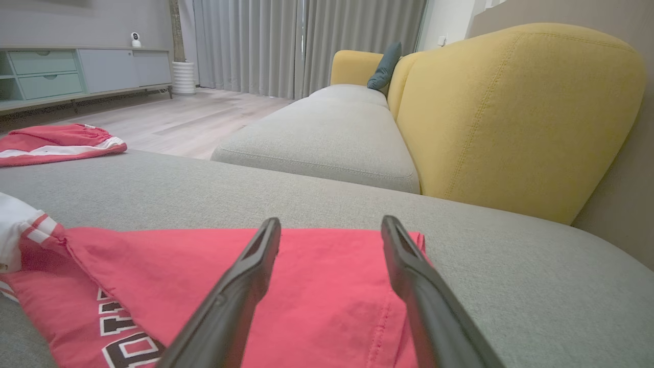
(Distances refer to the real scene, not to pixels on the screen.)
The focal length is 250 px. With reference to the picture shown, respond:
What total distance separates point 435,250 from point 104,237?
32.1 centimetres

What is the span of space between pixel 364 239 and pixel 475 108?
399mm

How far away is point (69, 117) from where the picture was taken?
1.876 meters

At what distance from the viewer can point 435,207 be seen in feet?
1.280

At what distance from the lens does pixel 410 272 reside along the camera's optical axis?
7.8 centimetres

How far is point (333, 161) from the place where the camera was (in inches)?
24.54

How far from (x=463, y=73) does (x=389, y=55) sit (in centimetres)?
193.3

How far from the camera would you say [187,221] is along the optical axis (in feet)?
0.917

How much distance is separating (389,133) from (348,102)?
571 mm

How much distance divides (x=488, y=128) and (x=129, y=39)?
3.480 metres

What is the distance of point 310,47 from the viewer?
11.149ft

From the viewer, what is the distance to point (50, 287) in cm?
17.1

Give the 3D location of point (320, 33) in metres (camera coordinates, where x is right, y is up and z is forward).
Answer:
(-0.096, 2.269, 3.302)

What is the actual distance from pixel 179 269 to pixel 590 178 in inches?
27.61

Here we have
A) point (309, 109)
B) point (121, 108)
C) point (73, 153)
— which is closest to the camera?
point (73, 153)

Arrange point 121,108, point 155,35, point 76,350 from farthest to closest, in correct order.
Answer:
point 155,35
point 121,108
point 76,350

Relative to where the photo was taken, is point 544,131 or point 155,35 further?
point 155,35

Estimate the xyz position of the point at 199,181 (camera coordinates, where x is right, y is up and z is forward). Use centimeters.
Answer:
(-19.0, 3.4, 37.2)

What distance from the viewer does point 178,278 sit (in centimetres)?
19.1

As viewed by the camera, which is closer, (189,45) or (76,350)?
(76,350)

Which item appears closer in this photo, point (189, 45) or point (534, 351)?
point (534, 351)

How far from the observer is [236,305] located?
0.071 meters

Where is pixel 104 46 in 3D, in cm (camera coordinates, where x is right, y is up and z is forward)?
(-181.9, 129.1, 195.9)
